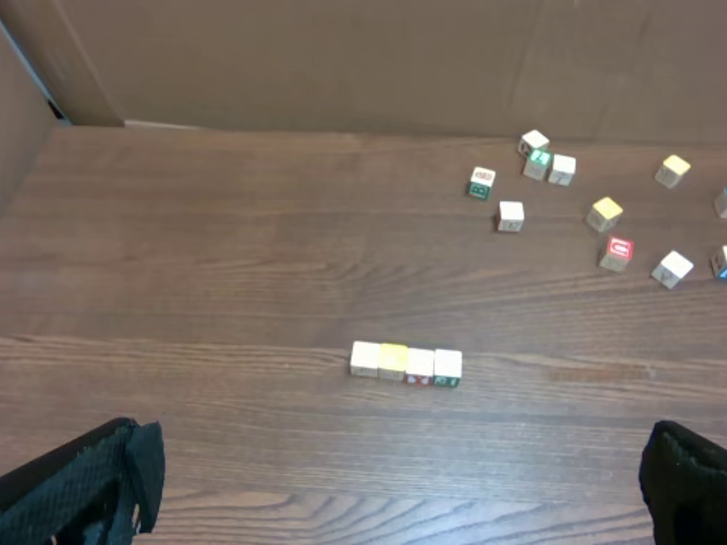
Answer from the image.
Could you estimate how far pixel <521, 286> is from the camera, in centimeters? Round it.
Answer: 63 cm
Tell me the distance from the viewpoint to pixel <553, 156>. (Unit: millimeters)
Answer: 711 mm
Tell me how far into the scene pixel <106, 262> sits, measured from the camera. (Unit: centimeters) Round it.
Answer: 66 cm
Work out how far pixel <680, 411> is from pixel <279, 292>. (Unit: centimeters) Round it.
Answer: 49 cm
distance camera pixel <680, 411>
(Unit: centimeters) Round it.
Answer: 53 cm
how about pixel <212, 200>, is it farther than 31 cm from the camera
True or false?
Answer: True
